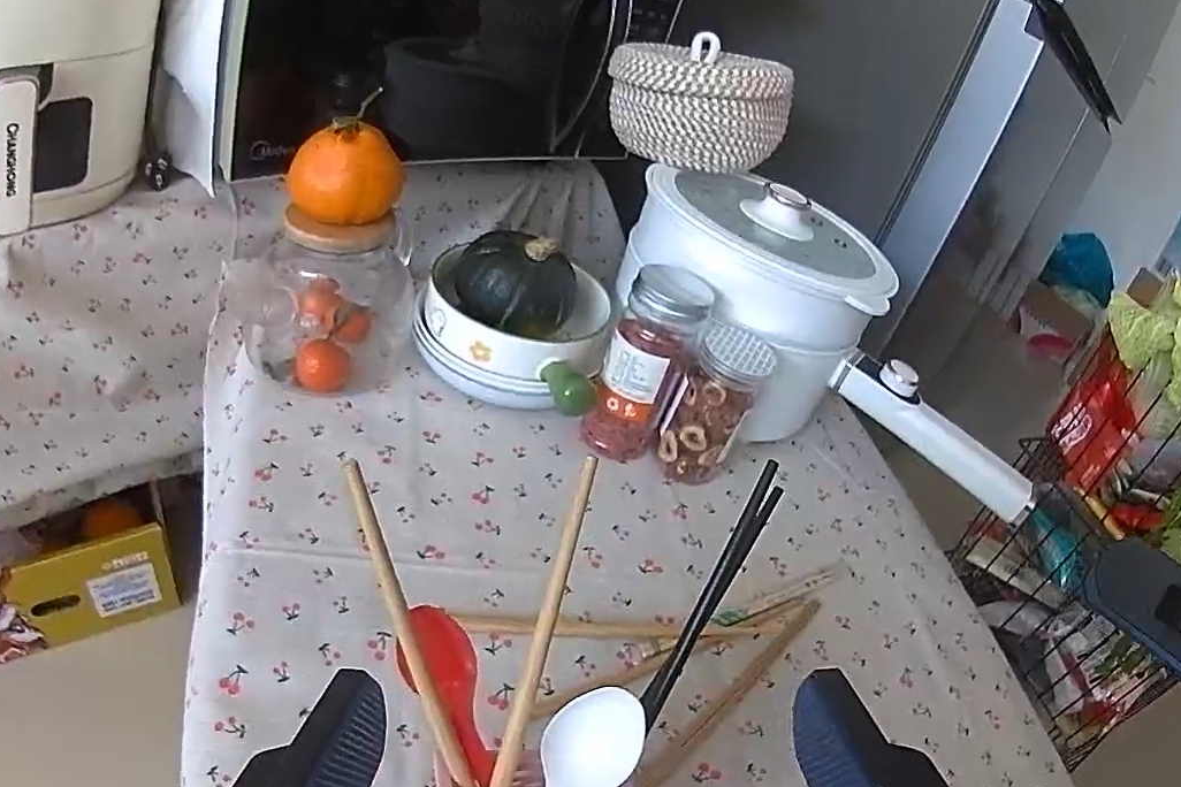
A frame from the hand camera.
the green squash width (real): 10.1 cm
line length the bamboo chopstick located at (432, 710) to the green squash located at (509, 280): 37.7 cm
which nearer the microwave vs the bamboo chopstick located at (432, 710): The bamboo chopstick
